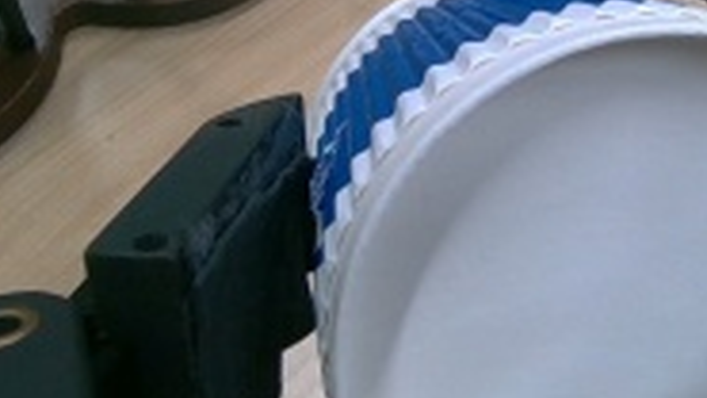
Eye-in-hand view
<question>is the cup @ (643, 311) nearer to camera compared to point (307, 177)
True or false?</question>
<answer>true</answer>
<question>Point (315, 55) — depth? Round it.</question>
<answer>Roughly 28 cm from the viewpoint.</answer>
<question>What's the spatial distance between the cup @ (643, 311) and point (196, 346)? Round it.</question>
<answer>They're about 4 cm apart.</answer>
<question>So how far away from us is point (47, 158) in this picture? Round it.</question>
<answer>Close to 26 cm.</answer>
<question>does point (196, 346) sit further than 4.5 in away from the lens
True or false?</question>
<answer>false</answer>
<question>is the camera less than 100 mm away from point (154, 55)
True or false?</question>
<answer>false</answer>
